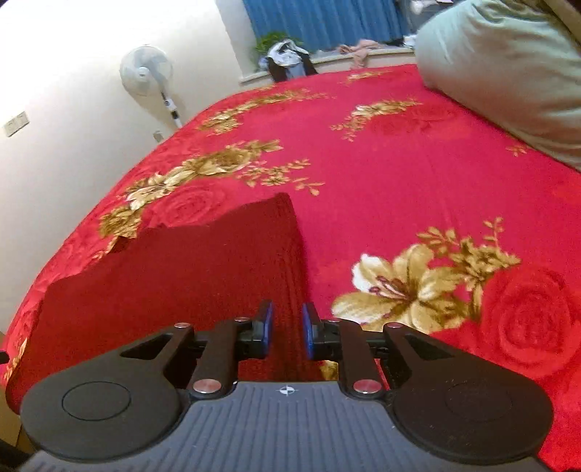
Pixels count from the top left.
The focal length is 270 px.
(1) Who's closer to the camera, the spot at (418, 26) or the spot at (466, 335)?
a) the spot at (418, 26) b) the spot at (466, 335)
Solution: b
(2) Does the camera see the spot at (261, 393) at a greater distance than the spot at (171, 137)?
a) Yes b) No
Solution: b
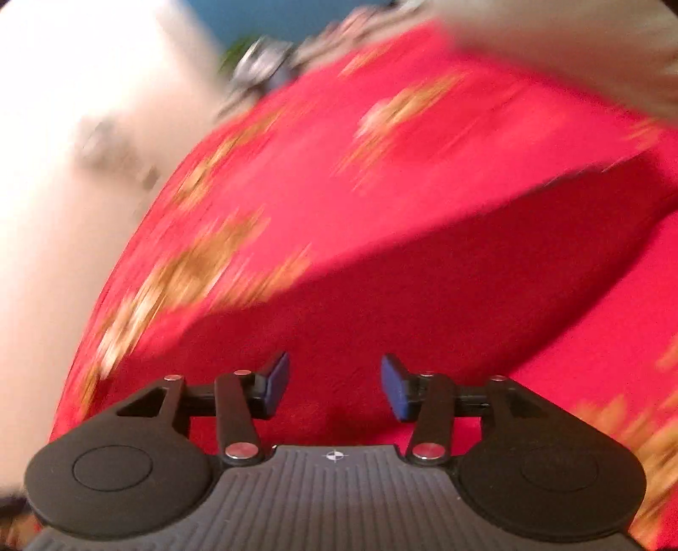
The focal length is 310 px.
(3) Who's closer to the camera, the spot at (510, 332) or the spot at (437, 251)?
a) the spot at (437, 251) b) the spot at (510, 332)
Solution: b
(4) Does the camera see the spot at (341, 42) at a greater distance than the spot at (312, 305)?
a) No b) Yes
Solution: b
